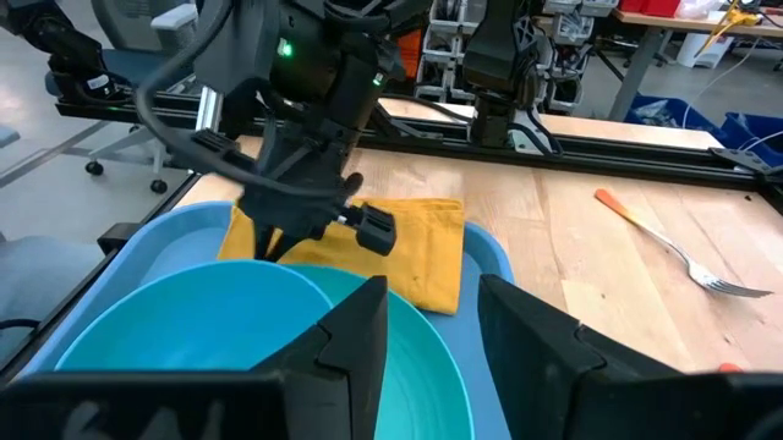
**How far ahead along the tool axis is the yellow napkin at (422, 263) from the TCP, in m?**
0.234

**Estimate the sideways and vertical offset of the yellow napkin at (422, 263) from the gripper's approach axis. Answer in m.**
right 0.015 and down 0.109

